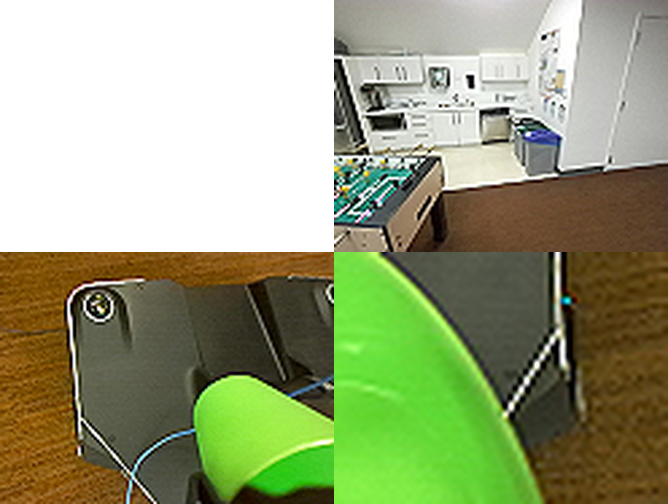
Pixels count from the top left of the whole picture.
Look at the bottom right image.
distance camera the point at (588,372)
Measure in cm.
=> 59.0
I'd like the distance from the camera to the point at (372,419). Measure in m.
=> 0.172
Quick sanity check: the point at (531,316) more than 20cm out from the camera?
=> yes
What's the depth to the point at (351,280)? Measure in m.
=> 0.142
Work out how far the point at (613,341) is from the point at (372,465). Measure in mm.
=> 464
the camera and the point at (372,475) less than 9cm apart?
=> no
